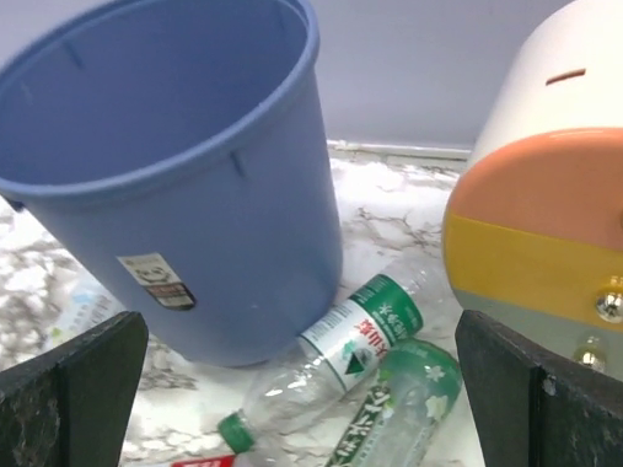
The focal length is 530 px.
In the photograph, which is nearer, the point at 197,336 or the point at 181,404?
the point at 197,336

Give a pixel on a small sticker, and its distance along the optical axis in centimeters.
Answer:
(156, 280), 35.9 centimeters

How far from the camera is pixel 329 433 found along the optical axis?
0.447m

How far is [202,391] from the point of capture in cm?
50.0

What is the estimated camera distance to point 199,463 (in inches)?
15.64

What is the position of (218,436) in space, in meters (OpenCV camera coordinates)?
(-0.083, 0.180, 0.466)

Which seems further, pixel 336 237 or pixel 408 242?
pixel 408 242

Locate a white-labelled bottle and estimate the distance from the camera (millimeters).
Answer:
(344, 347), 431 millimeters

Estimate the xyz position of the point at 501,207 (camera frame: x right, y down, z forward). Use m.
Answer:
(0.117, -0.016, 0.325)

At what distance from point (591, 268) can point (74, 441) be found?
0.310 metres

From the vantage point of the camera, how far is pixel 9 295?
0.640 meters

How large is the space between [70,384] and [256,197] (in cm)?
23.5

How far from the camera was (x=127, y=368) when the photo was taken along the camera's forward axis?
0.442 ft

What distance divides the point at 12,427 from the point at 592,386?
0.315ft

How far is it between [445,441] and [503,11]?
0.397 m

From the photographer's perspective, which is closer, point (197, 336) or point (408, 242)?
point (197, 336)

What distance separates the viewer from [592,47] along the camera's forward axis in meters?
0.321

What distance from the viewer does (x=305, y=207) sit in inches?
15.21

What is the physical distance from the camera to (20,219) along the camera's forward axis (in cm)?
73.2

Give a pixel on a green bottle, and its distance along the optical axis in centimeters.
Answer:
(380, 449), 37.0 centimeters
